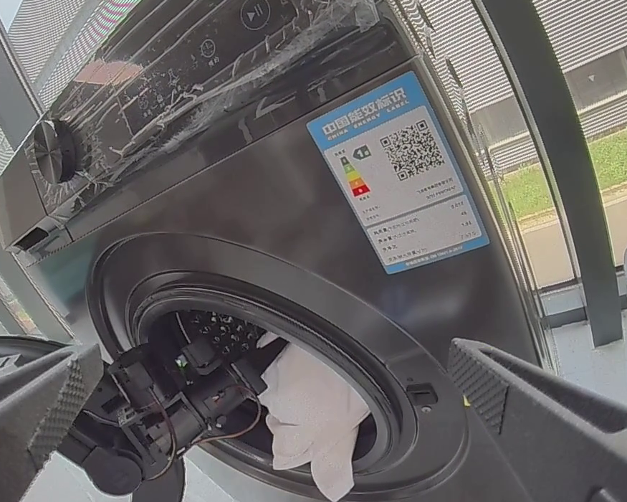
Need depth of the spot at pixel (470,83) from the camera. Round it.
56cm.

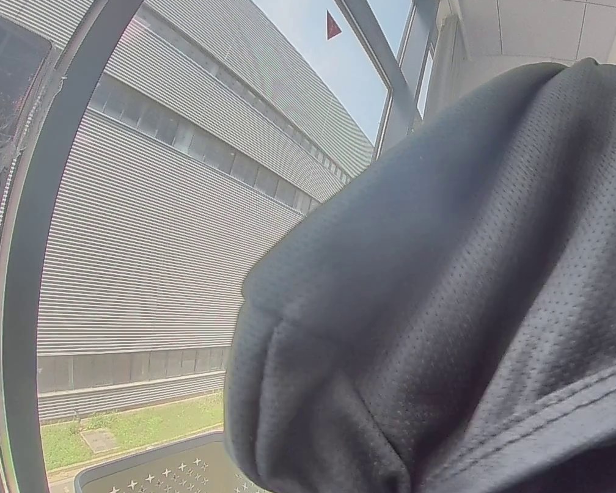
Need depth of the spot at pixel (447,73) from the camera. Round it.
173cm.

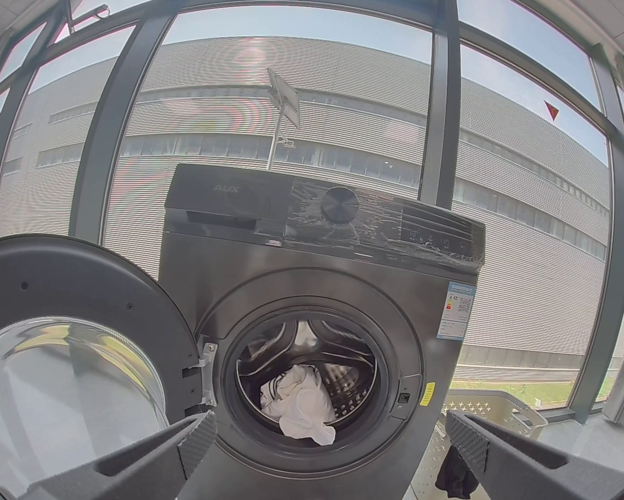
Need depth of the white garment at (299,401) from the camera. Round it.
47cm.

